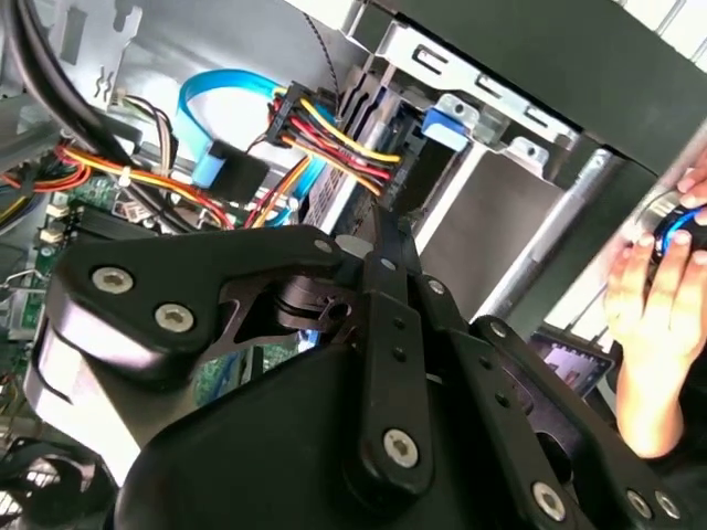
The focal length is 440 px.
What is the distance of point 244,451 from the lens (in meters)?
0.06

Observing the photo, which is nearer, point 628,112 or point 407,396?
point 407,396

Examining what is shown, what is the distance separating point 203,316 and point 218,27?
263 millimetres

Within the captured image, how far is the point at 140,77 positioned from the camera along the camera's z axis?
0.28 meters

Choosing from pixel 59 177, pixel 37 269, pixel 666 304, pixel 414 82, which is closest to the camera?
pixel 414 82

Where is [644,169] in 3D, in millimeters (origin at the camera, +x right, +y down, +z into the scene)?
(112, -36, 165)

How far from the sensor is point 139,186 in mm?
234

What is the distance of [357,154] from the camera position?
166 mm

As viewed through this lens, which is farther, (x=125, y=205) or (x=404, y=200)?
(x=125, y=205)

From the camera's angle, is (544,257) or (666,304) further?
(666,304)

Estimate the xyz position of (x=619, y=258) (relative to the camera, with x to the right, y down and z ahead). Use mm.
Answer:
(248, -3, 402)

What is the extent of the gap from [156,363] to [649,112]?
6.96 inches

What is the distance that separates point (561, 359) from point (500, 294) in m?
0.31

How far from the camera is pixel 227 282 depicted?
0.280ft

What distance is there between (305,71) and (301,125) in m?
0.15

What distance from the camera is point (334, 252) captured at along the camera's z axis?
116mm

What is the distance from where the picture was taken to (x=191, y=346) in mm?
68

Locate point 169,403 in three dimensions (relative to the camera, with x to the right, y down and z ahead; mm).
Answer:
(-29, 23, 70)

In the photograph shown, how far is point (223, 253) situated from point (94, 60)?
0.20m

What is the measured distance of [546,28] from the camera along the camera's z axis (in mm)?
138

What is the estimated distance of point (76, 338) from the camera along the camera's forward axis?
0.220 feet

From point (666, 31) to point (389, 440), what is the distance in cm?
38.6

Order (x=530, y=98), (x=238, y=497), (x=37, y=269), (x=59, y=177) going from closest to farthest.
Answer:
(x=238, y=497)
(x=530, y=98)
(x=59, y=177)
(x=37, y=269)
